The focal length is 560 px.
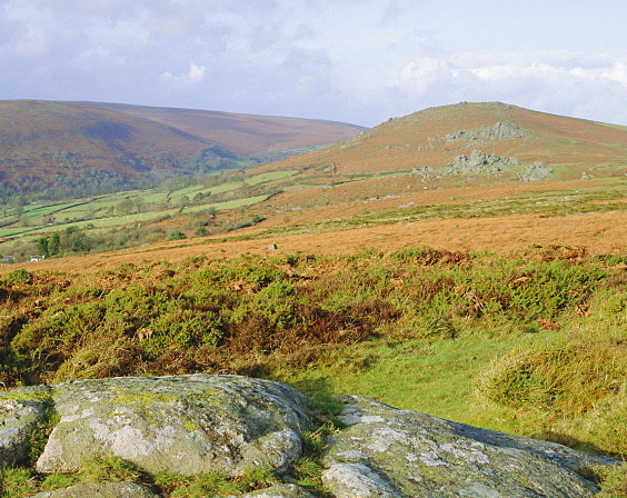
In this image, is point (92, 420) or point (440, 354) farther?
point (440, 354)

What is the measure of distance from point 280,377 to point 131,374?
260 centimetres

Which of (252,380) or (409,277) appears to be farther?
(409,277)

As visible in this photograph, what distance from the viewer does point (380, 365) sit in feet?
34.2

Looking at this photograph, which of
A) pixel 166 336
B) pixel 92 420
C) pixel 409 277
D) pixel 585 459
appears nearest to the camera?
pixel 92 420

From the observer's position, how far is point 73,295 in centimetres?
1349

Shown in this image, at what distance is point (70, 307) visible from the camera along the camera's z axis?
11.8 metres

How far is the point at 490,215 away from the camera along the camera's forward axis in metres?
53.7

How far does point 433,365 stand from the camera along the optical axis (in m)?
10.6

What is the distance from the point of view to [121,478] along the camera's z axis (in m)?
3.96

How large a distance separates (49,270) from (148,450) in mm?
24318

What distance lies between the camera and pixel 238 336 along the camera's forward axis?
434 inches

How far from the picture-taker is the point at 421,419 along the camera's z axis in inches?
231

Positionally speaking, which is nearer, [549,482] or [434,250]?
[549,482]

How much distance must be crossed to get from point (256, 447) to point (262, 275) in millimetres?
11017

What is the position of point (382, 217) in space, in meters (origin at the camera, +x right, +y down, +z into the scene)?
(7.63, -3.33, 66.31)

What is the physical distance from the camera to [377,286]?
15.0 meters

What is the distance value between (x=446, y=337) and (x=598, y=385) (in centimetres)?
394

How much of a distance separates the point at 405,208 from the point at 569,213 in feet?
98.4

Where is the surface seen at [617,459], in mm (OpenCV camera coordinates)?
(3291, 2332, 6345)

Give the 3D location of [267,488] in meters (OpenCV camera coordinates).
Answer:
(-0.34, 1.79, 3.98)

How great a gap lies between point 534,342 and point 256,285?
22.5 ft

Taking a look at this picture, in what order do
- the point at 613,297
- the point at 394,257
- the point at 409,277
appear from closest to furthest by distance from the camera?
the point at 613,297 → the point at 409,277 → the point at 394,257
